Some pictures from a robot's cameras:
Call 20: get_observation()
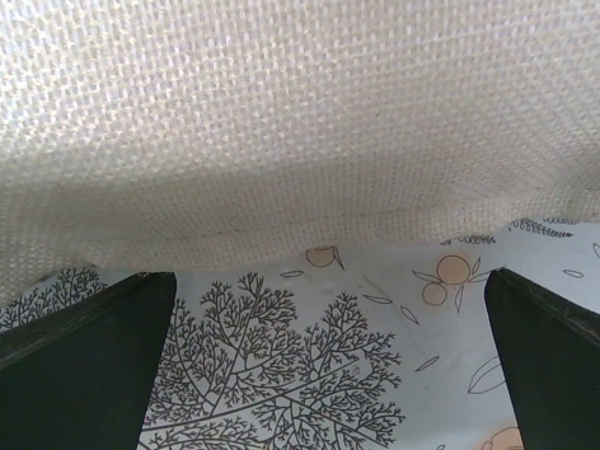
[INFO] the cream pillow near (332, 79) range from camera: 7.8cm
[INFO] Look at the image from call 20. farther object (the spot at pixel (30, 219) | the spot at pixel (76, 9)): The spot at pixel (30, 219)
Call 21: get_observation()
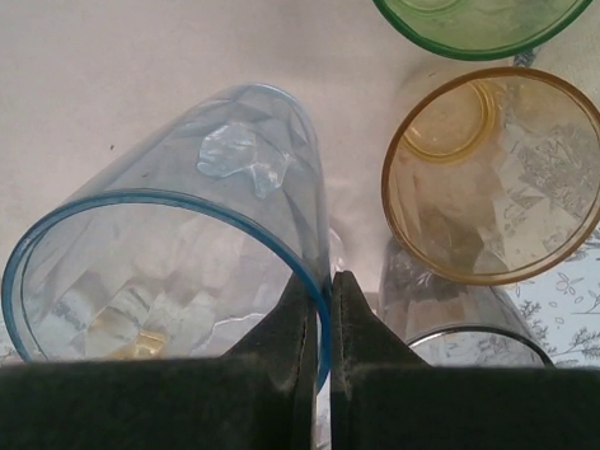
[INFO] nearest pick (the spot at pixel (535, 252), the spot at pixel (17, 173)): The spot at pixel (535, 252)
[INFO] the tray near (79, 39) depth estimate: 31.3cm
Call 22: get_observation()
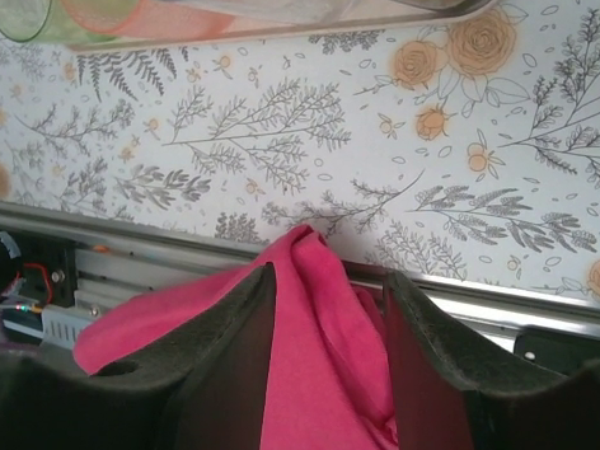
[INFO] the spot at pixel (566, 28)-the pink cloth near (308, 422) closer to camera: The spot at pixel (566, 28)
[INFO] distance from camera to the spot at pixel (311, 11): 29.9cm
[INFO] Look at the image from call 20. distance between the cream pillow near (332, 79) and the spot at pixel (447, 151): 2.6cm
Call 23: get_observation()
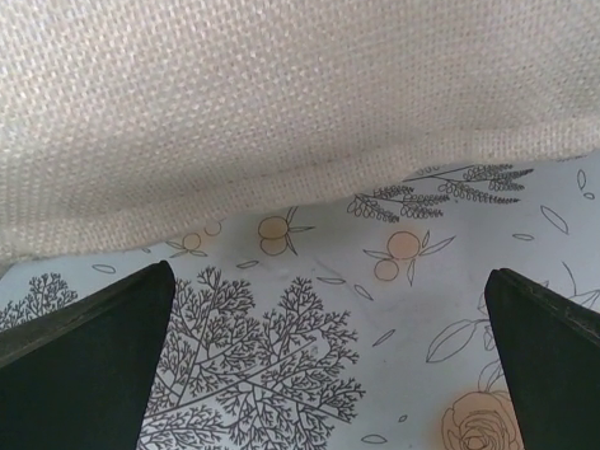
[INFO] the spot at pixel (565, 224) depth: 17.4cm
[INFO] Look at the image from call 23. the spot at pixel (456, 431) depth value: 15.7cm
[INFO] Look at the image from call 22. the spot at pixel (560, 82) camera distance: 27.0cm
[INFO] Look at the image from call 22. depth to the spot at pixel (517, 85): 28.2cm
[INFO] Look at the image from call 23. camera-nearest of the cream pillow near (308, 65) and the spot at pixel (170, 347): The cream pillow near (308, 65)
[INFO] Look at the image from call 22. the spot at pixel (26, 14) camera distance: 35.3cm
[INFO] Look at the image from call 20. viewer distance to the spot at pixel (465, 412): 16.0cm
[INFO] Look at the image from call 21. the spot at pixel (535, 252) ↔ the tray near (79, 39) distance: 28.7cm
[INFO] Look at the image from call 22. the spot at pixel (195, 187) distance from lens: 41.4cm
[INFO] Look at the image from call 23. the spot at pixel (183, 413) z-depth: 16.8cm
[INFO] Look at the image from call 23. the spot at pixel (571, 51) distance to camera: 9.4cm
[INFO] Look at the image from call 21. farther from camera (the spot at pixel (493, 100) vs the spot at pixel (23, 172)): The spot at pixel (23, 172)
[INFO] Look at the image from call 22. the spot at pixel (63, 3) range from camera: 30.2cm
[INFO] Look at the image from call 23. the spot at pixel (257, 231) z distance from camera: 18.6cm
